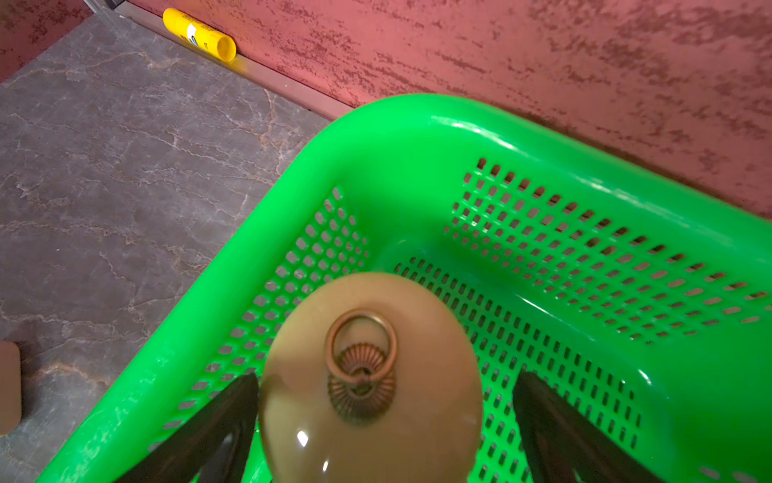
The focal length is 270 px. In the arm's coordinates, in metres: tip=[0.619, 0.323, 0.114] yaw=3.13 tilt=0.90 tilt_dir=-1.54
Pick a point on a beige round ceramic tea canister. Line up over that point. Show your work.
Beige round ceramic tea canister: at (371, 386)
Where the gripper would land: (382, 392)
Gap right in the picture ~ -0.003 m
Gap up in the picture ~ 0.002 m
Picture right, in the arm's axes = (cos(yaw), sin(yaw)) = (cos(3.13), sin(3.13)) = (-1.000, 0.012)
Picture up, in the arm's axes = (-sin(yaw), cos(yaw)) = (-0.012, -1.000)
Move = gap right * picture right + gap up * picture up = -0.003 * (-1.000, 0.012) + 0.002 * (-0.012, -1.000) = (0.003, -0.002) m
Target = tip + move = (0.619, 0.323) + (0.003, -0.002) = (0.622, 0.321) m
Length of the move = sqrt(0.003**2 + (-0.002)**2) = 0.004 m
Lined up before moving (within 0.02 m)? 0.004 < 0.02, so yes
